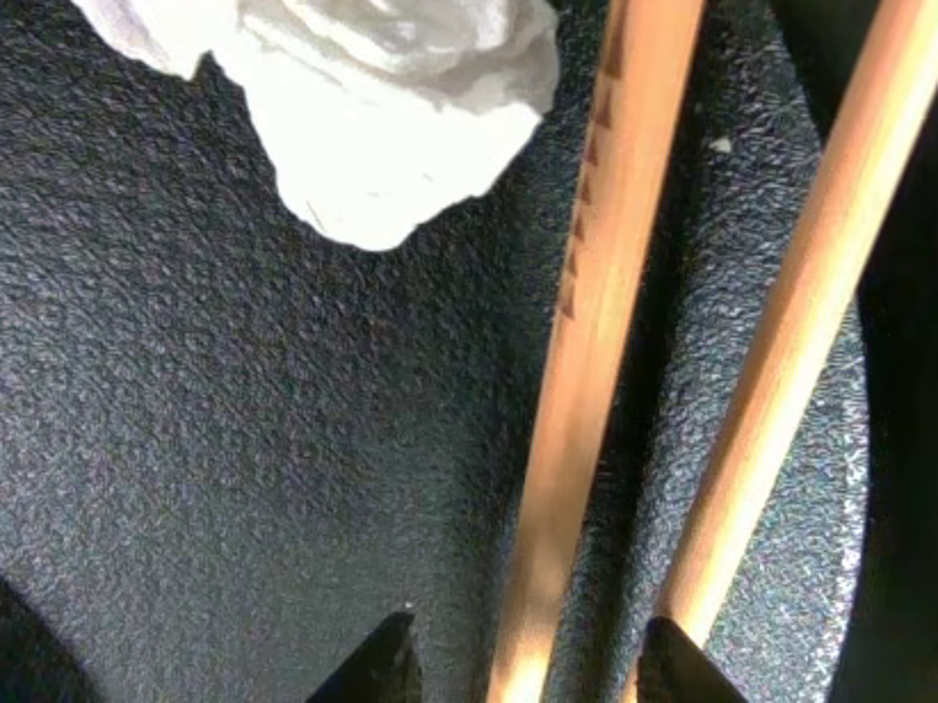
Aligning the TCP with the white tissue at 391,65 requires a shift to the left.
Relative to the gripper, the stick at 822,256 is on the right.
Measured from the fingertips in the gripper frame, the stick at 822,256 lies 1.3 inches right, 2.0 inches up and 0.3 inches forward.
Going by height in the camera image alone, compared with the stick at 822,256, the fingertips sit lower.
